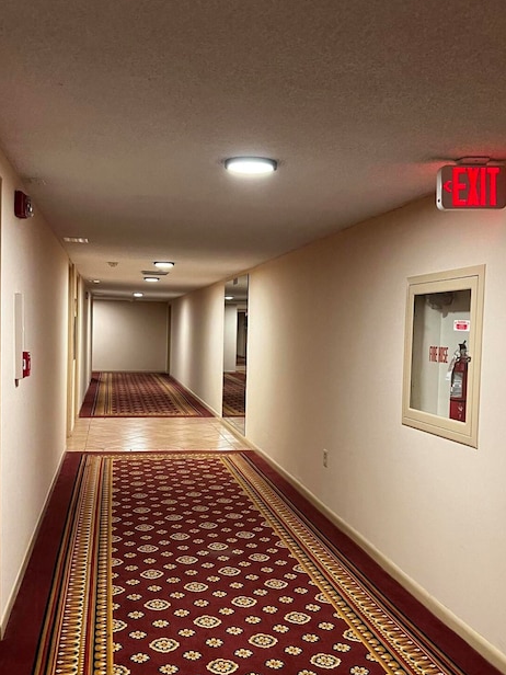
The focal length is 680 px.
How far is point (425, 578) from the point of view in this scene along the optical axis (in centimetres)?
395

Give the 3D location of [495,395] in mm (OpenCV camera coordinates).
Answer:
(1184, 282, 3345)

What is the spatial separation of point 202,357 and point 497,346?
1107 cm

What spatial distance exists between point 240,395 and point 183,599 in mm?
11908

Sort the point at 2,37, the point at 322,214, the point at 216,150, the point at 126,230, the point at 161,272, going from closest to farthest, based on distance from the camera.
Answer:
the point at 2,37
the point at 216,150
the point at 322,214
the point at 126,230
the point at 161,272

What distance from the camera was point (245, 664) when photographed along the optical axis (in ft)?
10.2

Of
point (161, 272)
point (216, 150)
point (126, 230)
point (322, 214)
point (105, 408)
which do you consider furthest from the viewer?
point (105, 408)

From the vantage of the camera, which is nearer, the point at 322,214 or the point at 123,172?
the point at 123,172

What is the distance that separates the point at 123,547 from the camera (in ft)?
15.7

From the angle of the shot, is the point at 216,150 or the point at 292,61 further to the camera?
the point at 216,150

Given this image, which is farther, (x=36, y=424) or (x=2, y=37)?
(x=36, y=424)

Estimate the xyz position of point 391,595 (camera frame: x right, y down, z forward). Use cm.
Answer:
(82, 154, 403)

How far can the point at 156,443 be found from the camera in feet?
30.0

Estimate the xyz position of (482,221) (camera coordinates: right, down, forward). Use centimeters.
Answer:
(117, -59, 353)

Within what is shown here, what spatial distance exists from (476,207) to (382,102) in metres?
0.97

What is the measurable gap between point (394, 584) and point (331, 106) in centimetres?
296

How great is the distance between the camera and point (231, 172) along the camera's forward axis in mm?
3567

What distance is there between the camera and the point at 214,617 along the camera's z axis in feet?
12.0

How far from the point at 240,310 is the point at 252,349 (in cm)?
1282

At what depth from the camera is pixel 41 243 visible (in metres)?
5.10

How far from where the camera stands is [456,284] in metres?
3.77

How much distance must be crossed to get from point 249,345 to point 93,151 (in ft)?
20.7

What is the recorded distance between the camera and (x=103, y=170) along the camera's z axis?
3.65 metres
